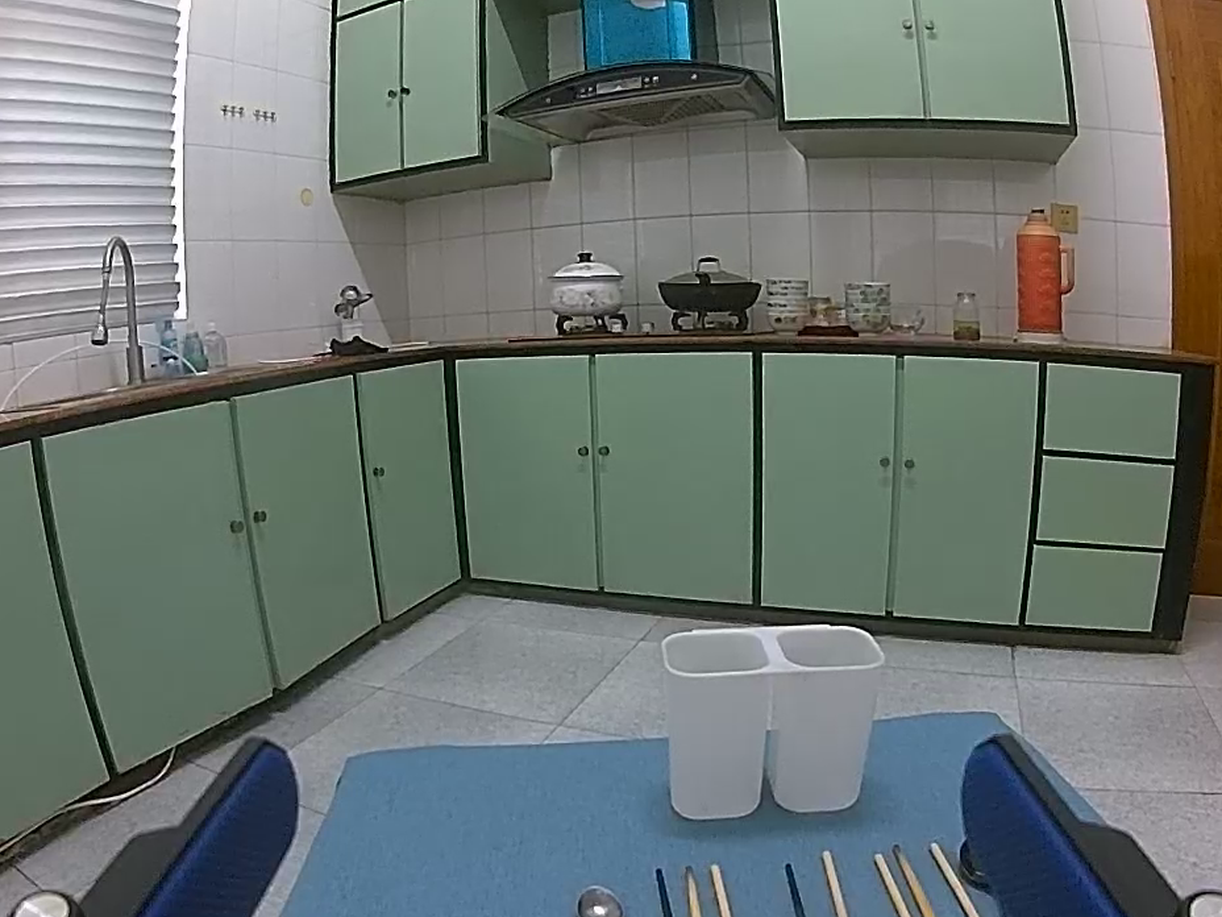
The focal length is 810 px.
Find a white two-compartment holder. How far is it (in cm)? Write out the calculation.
Pixel: (761, 708)
Edges: (668, 726), (872, 715)
Span in pixels = √((872 - 668)² + (726 - 715)²) = 204 px
True span ≈ 14.3 cm
Depth = focal length × true span / span in pixels = 810 × 14.3 / 204 = 56.8 cm
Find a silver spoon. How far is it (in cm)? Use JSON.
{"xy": [601, 911], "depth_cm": 45.4}
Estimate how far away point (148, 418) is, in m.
1.400
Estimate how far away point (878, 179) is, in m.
2.312
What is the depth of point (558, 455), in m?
2.351
